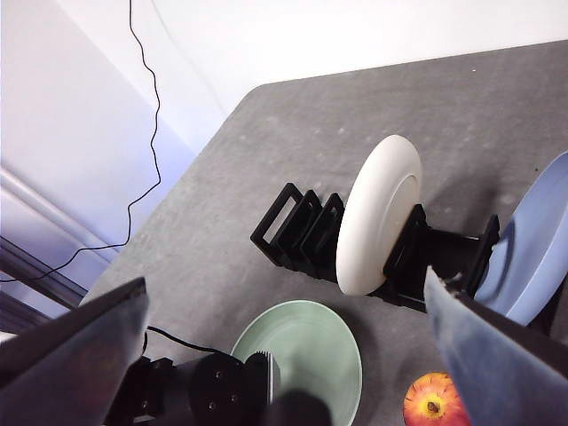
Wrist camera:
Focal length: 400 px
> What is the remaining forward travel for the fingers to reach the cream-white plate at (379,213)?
25.9 cm
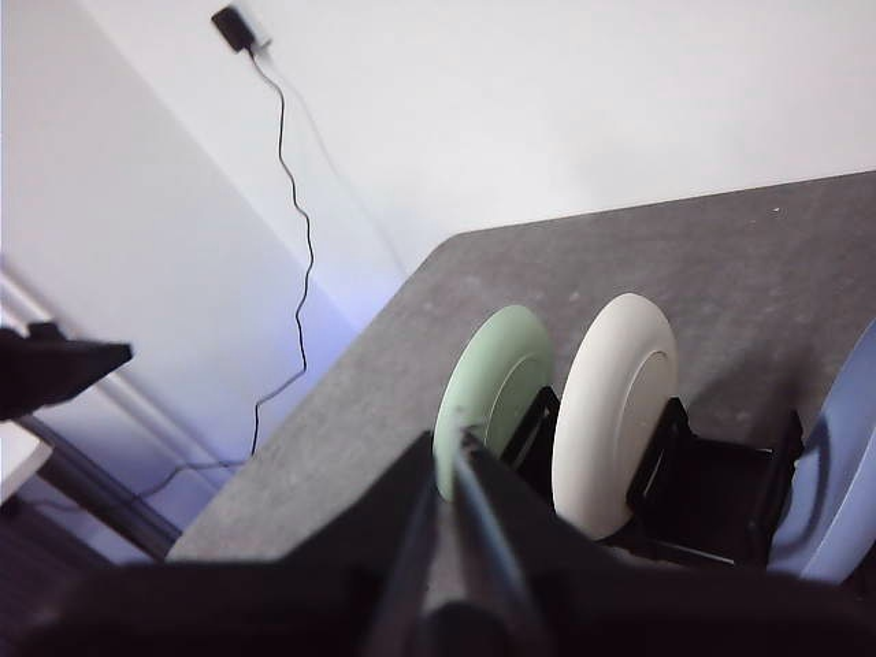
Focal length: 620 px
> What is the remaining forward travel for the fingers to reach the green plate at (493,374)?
30.8 cm
